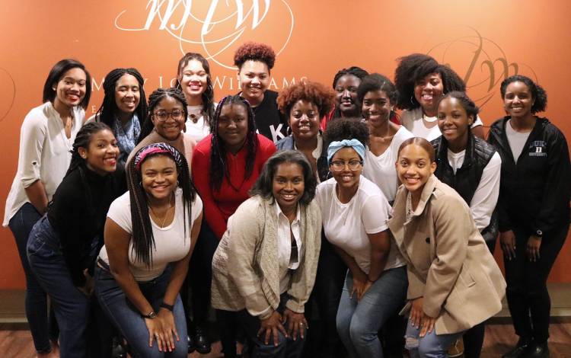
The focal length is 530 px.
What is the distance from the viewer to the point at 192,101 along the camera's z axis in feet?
10.9

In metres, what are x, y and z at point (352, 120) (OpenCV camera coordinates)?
(0.36, -0.31, 2.83)

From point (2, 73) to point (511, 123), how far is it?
3527 mm

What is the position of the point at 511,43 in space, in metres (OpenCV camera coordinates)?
(1.64, -0.99, 3.81)

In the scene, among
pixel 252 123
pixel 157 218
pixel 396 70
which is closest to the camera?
pixel 157 218

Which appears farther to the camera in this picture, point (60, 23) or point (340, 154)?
point (60, 23)

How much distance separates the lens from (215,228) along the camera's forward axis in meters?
2.89

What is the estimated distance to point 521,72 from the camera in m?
3.85

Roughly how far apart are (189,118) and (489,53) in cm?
221

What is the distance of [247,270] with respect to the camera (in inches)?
101

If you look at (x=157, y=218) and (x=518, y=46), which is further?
(x=518, y=46)

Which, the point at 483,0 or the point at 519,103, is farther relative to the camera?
the point at 483,0

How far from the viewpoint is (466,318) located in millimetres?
2377

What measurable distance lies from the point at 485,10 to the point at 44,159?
3118 mm

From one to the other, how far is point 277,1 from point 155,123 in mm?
1477

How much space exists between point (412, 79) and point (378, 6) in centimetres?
77

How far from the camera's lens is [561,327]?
11.6ft

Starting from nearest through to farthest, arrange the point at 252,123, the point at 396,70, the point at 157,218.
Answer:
the point at 157,218 → the point at 252,123 → the point at 396,70

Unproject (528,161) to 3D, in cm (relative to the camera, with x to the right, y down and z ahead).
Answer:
(140, -10, 303)

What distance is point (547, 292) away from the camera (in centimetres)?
312

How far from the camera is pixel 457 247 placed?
2379 millimetres

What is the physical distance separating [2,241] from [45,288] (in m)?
1.73

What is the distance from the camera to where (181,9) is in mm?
3812
